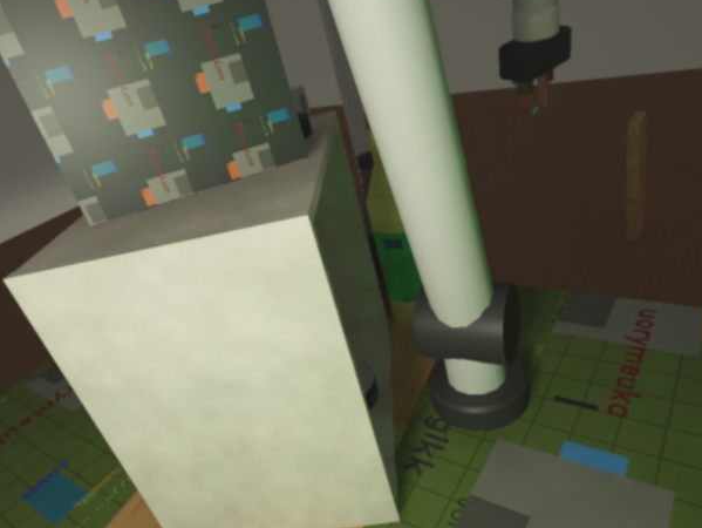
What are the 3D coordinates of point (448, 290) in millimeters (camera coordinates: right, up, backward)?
(91, -25, -488)

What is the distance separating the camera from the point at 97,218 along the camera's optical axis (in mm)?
443

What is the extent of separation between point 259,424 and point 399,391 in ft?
0.820

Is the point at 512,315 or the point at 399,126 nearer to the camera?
the point at 399,126

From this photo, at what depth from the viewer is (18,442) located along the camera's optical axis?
743mm

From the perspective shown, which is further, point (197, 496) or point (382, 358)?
point (382, 358)

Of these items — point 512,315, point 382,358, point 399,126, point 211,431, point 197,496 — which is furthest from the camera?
point 382,358

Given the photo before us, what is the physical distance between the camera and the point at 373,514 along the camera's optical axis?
490mm

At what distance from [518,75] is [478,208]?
1994 mm

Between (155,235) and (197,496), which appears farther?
(197,496)

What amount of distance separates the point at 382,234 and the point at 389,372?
182mm

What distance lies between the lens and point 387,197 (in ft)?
2.213

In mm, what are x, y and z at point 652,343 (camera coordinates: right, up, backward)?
(358, -94, -618)

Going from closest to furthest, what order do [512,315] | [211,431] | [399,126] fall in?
[399,126] < [211,431] < [512,315]

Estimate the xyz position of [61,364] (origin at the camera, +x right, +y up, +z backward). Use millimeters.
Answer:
(-229, -79, -415)

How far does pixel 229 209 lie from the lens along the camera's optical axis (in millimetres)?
398

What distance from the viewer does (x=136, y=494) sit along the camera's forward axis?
0.603m

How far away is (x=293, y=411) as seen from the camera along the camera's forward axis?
0.431 meters

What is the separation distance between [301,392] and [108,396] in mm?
159

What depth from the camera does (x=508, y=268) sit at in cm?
218.2

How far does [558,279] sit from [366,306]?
4.926ft

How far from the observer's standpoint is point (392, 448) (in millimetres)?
558

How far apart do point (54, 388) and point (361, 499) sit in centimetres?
60.9
